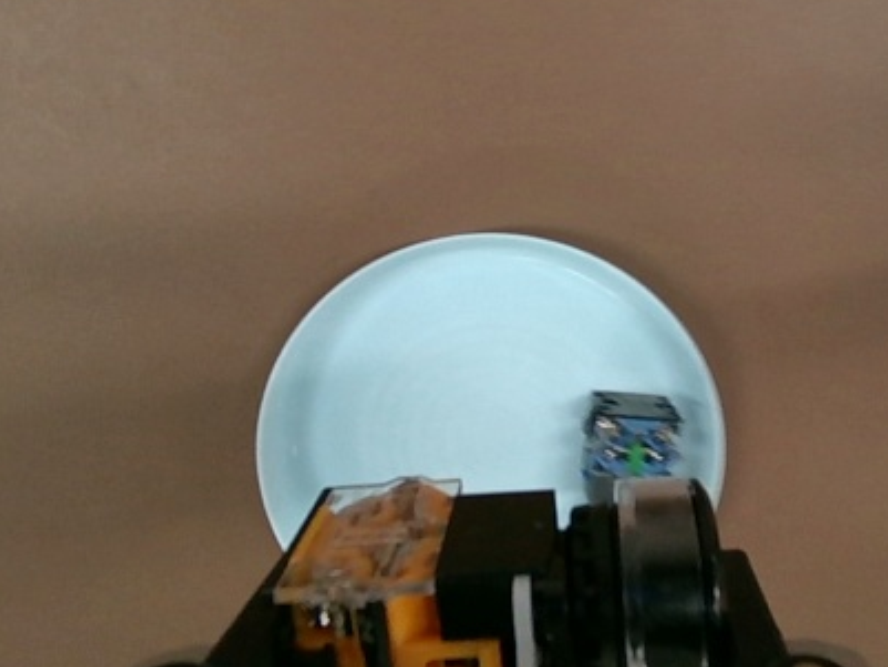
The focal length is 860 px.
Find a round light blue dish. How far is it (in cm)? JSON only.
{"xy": [455, 360], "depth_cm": 35.0}
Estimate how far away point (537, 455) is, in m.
0.359
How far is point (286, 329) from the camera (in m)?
0.345
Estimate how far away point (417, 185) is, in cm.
33.6
